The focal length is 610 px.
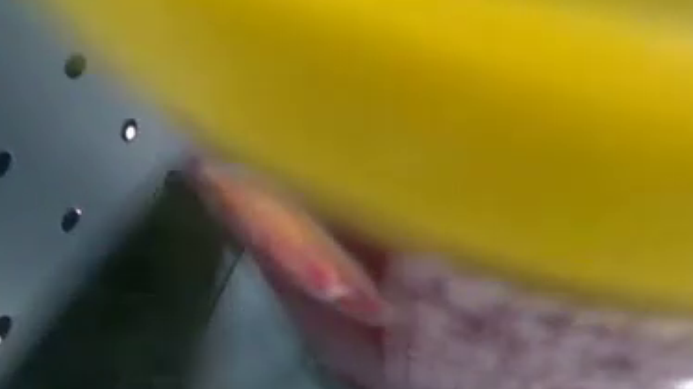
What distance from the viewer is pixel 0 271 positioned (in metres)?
0.126

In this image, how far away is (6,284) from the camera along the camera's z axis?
128mm

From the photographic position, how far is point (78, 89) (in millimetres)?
129

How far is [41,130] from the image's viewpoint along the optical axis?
0.406ft

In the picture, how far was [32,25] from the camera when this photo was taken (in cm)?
11.4

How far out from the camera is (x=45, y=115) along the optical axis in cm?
12.3
